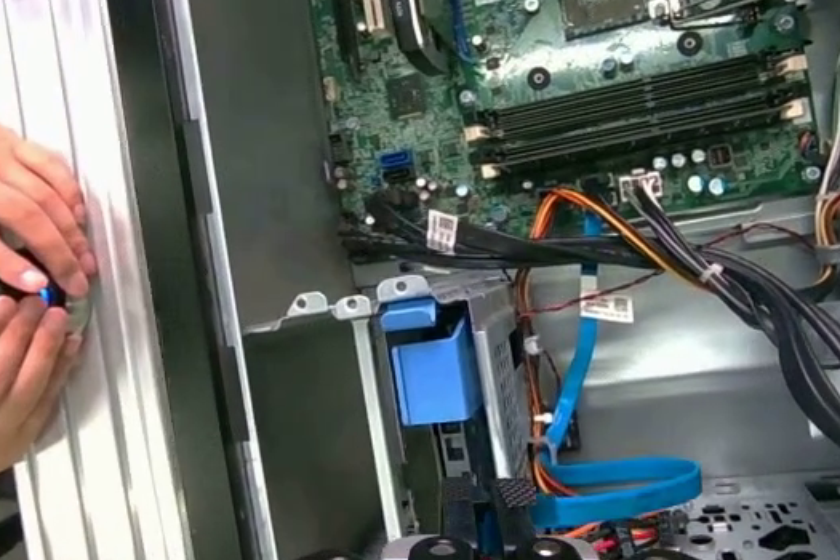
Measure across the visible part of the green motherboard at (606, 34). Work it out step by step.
Actual size ≈ 25.0 cm
Edges: (321, 61), (804, 16)
Size in the image = √((804 − 321)² + (61 − 16)²) = 485 px
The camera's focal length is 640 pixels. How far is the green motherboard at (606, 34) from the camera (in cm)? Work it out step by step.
Depth = focal length × actual size ÷ size in the image = 640 × 25.0 ÷ 485 = 33.0 cm
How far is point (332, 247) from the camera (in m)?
0.339
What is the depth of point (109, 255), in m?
0.429
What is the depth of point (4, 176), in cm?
40.4
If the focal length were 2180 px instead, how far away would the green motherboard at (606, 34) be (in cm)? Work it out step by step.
Depth = focal length × actual size ÷ size in the image = 2180 × 25.0 ÷ 485 = 112.4 cm
